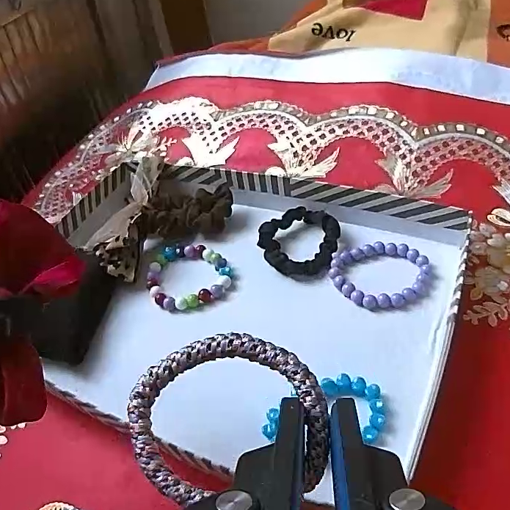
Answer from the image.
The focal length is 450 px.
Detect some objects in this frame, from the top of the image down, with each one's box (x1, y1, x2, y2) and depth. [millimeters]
1. white box: [44, 164, 471, 477]; 264 mm
2. brown scrunchie: [137, 183, 233, 240]; 360 mm
3. black scrunchie: [258, 206, 340, 277]; 335 mm
4. purple bead bracelet: [328, 241, 432, 310]; 329 mm
5. colorful bead bracelet: [146, 244, 233, 313]; 351 mm
6. blue bead bracelet: [262, 373, 387, 444]; 260 mm

